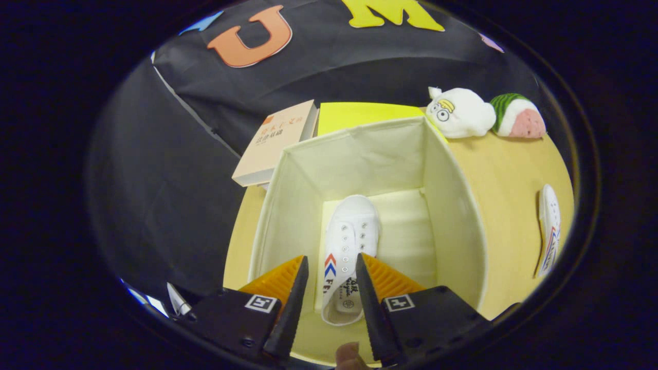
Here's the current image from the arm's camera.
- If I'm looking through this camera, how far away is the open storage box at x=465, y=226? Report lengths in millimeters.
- Estimated at 106mm.
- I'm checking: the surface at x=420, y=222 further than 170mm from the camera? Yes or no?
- Yes
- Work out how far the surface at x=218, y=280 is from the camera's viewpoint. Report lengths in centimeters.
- Close to 51.0cm.
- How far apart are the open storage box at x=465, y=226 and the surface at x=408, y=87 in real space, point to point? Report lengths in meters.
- About 0.562m.
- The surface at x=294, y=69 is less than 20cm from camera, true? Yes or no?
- No
